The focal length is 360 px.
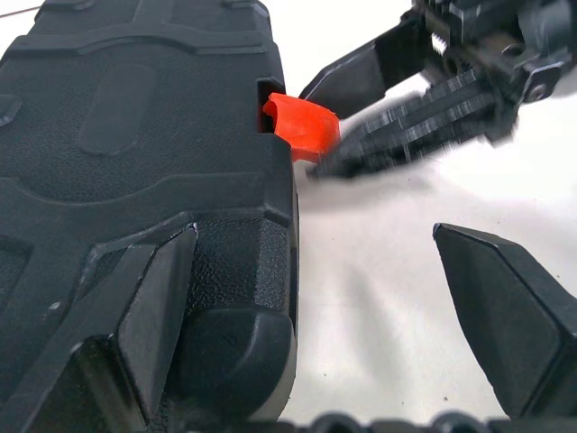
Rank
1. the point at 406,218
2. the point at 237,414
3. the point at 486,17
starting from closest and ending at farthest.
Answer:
the point at 237,414 → the point at 486,17 → the point at 406,218

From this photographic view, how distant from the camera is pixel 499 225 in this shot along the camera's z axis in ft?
0.612

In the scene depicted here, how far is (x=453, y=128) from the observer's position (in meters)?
0.130

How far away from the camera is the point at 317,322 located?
0.155 meters

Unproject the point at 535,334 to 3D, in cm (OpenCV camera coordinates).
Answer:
(4.6, 2.1, 6.5)

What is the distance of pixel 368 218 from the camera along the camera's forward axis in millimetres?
189

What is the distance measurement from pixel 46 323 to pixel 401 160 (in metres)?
0.127

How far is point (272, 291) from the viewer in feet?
0.321

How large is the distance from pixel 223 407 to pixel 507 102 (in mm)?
132

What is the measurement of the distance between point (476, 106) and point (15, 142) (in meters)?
0.168

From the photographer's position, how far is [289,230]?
0.115 m

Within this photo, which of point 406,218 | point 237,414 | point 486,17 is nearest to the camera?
point 237,414

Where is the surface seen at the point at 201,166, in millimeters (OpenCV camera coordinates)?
(-30, -18, 122)

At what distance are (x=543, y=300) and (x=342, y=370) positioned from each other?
9.5 cm

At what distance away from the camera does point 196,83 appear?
153 mm

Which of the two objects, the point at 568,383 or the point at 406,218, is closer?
the point at 568,383

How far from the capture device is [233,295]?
9.4 centimetres

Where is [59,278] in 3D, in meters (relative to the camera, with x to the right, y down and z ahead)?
(-0.063, 0.016, 0.095)

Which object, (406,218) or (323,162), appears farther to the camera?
(406,218)

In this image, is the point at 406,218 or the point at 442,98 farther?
the point at 406,218

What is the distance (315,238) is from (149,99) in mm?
99

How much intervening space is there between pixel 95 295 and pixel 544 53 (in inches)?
5.93

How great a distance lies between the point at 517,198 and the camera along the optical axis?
19.9 cm
